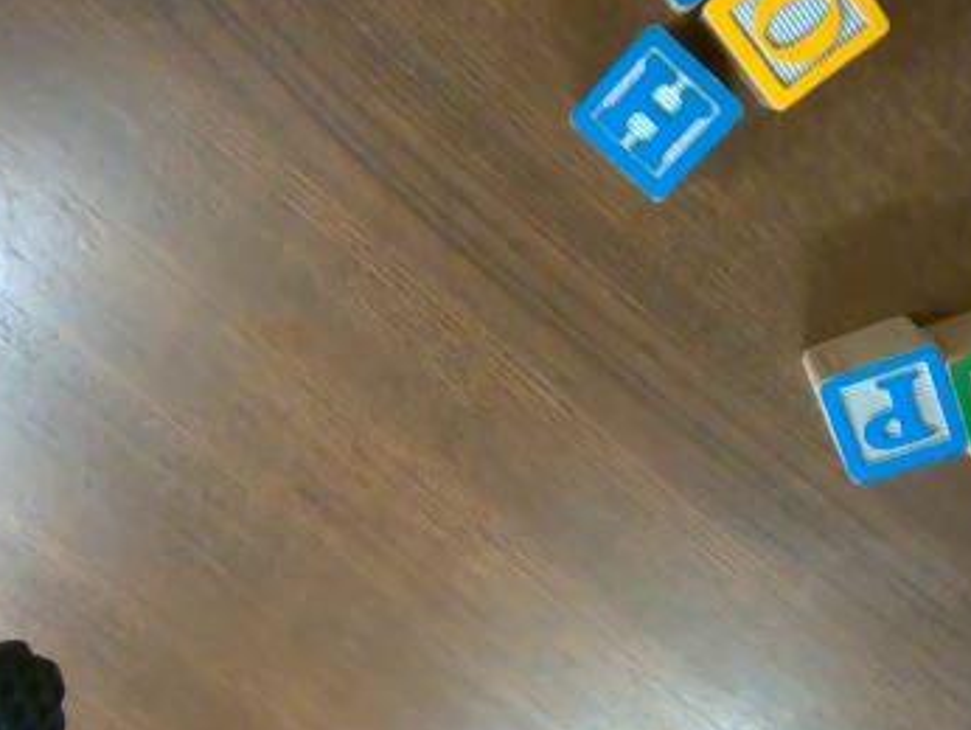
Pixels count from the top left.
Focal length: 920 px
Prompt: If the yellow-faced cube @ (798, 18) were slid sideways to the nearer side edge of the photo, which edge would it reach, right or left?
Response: right

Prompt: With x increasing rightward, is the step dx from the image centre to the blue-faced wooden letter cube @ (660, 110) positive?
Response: yes

